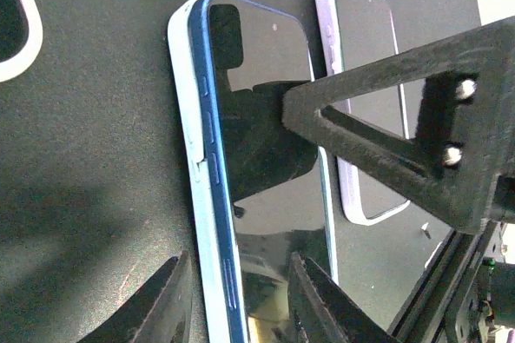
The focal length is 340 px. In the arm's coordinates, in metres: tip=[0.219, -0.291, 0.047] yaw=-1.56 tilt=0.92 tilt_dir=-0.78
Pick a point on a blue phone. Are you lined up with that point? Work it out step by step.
Blue phone: pixel (268, 184)
Where the gripper would land if lowered vertically: (168, 259)
Offset right in the image: about 0.034 m
Offset up in the image: about 0.029 m
Image right, in the arm's axes = (cos(yaw), sin(yaw)) = (cos(-1.56), sin(-1.56)) = (0.011, -1.000)
Image up, in the arm's axes = (-sin(yaw), cos(yaw)) = (1.000, 0.011)
Move = offset right * image right + offset up * image up = 0.034 * (0.011, -1.000) + 0.029 * (1.000, 0.011) = (0.029, -0.034) m
Target = tip + move = (0.219, -0.291) + (0.029, -0.034) = (0.248, -0.325) m
Distance to move = sqrt(0.029^2 + (-0.034)^2) = 0.045 m
Lined up (within 0.02 m)? 0.045 >= 0.02, so no
